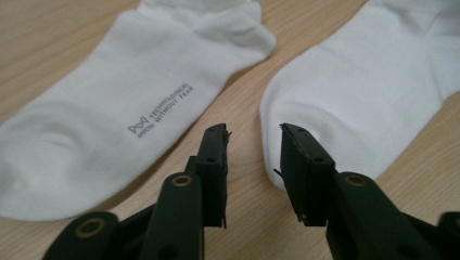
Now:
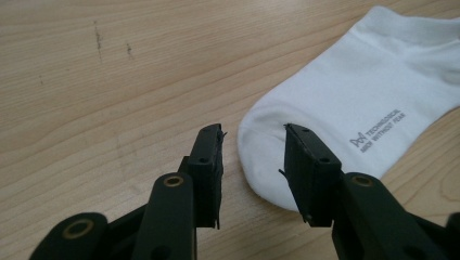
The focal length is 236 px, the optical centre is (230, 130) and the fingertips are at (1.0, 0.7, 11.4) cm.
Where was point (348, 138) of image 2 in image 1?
[127, 125]
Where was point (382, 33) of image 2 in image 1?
[171, 4]
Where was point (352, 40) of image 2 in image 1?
[133, 18]
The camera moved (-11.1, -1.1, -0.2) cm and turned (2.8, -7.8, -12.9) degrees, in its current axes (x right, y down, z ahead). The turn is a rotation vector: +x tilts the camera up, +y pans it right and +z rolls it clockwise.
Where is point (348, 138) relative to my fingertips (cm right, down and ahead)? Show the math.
In image 1: (127, 125)
Lens distortion: small
With the camera's turn undone = (127, 125) rotated by (-2.8, 7.8, 12.9) degrees = (165, 118)
Shift in x = 165 − 348 = -183 px
Pixels from centre = 165 − 230 = -65 px
Depth = (focal length × move right − pixels from centre × move ahead) ÷ shift = (236 × (-11.1) − (-65) × (-0.2)) ÷ (-183) = (-2619.6 − 13) ÷ (-183) = -2632.6 ÷ (-183) = 14.4 cm
Right of the camera = (x − centre x) × depth ÷ focal length = (348 − 230) × 14.4 ÷ 236 = 7.2 cm
Down from the camera = (y − centre y) × depth ÷ focal length = (138 − 130) × 14.4 ÷ 236 = 0.5 cm
From the fingertips = (right, down, depth) − fingertips = (7.2, 0.5, 14.4) − (1.0, 0.7, 11.4) = (6.2, -0.2, 3.0) cm
Between the fingers? no
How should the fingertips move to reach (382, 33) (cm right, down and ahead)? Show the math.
In image 1: (171, 4)
Lens distortion: small
With the camera's turn undone = (171, 4) rotated by (-2.8, 7.8, 12.9) degrees = (232, 14)
Shift in x = 232 − 382 = -150 px
Pixels from centre = 232 − 230 = 2 px
Depth = (focal length × move right − pixels from centre × move ahead) ÷ shift = (236 × (-11.1) − 2 × (-0.2)) ÷ (-150) = (-2619.6 − (-0.4)) ÷ (-150) = -2619.2 ÷ (-150) = 17.5 cm
Right of the camera ≈ 11.4 cm
Down from the camera ≈ -7.3 cm
From the fingertips = (right, down, depth) − fingertips = (11.4, -7.3, 17.5) − (1.0, 0.7, 11.4) = (10.4, -8.0, 6.1) cm
Between the fingers? no
